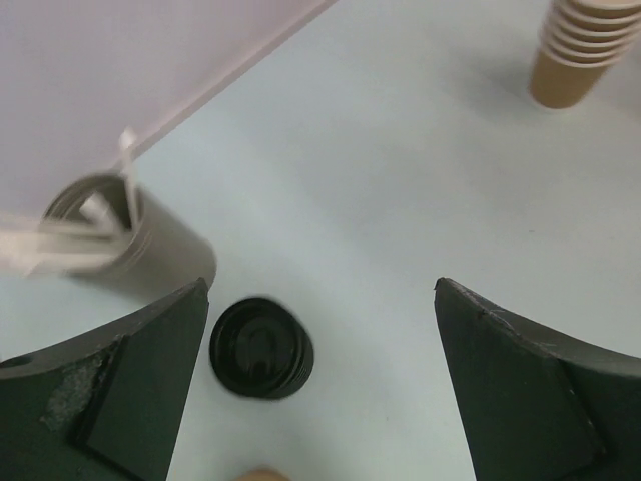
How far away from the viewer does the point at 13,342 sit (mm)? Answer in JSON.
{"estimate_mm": 490}

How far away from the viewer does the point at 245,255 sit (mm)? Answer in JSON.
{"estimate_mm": 481}

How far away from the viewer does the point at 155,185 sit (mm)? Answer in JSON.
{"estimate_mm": 545}

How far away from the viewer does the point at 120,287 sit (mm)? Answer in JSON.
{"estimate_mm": 373}

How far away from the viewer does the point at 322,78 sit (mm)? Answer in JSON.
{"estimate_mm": 566}

